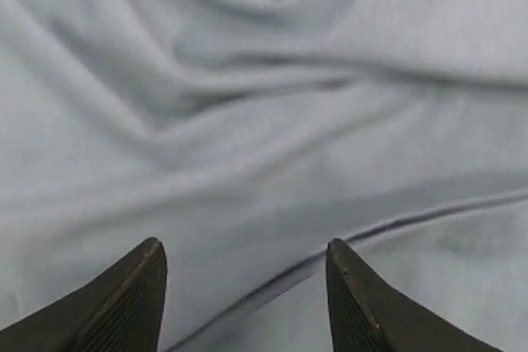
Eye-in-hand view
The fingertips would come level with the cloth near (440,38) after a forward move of 8.0 centimetres.
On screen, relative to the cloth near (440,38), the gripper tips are lower.
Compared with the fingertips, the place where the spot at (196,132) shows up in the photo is higher.
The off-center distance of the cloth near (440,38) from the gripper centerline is 6.3 centimetres to the right.
